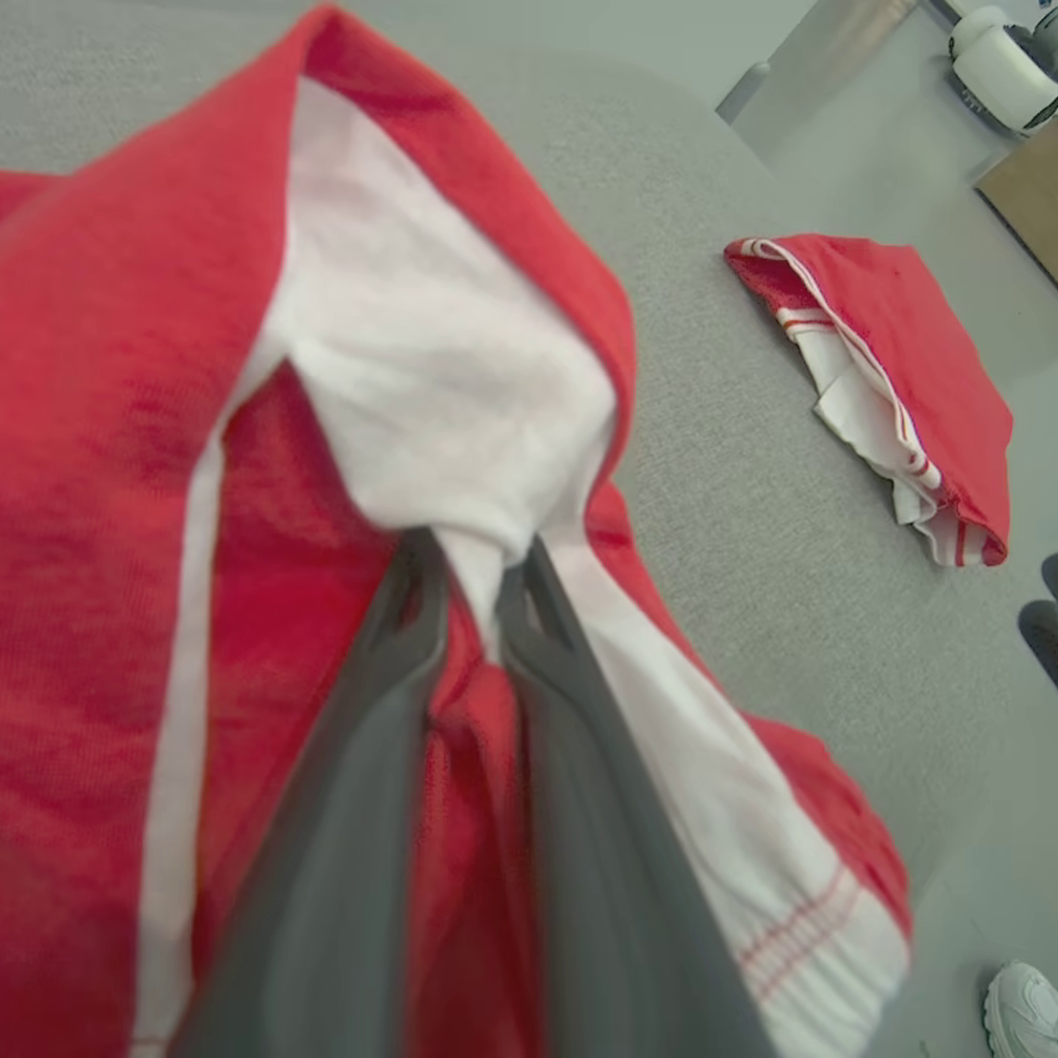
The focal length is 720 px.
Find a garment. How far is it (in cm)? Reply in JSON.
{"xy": [908, 401], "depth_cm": 36.5}
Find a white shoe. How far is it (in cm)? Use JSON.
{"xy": [1032, 1026], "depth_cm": 67.2}
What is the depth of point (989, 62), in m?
2.300
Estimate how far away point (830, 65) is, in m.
1.948
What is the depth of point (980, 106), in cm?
236.6
